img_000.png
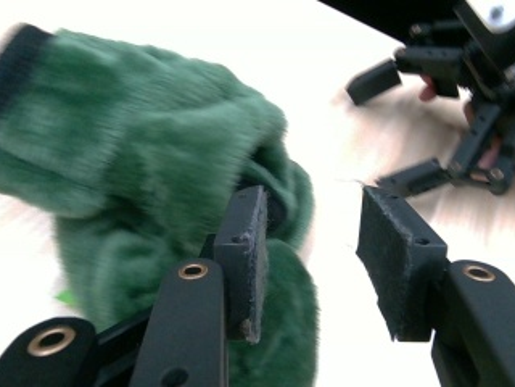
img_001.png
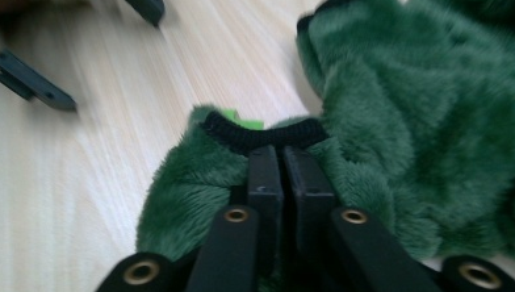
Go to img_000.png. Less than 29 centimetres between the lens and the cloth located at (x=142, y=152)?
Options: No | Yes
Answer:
Yes
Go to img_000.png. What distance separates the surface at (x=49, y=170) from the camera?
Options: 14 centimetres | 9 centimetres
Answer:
14 centimetres
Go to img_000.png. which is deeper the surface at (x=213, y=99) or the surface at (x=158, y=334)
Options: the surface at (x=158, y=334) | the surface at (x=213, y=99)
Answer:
the surface at (x=213, y=99)
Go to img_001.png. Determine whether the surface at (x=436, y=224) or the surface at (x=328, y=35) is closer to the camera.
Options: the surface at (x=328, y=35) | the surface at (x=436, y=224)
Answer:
the surface at (x=436, y=224)
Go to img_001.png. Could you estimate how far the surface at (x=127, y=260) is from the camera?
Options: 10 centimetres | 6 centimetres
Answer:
6 centimetres
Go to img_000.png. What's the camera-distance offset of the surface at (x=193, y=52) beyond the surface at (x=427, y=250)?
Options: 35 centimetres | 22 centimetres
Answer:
22 centimetres
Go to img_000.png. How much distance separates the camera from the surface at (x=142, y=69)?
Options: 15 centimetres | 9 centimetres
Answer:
15 centimetres
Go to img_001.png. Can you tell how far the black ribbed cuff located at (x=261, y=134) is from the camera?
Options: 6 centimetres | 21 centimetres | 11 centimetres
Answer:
11 centimetres
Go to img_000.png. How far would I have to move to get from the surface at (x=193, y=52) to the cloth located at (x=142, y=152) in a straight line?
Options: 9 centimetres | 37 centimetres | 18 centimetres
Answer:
18 centimetres
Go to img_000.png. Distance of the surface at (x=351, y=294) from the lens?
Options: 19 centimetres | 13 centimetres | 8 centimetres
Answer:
19 centimetres
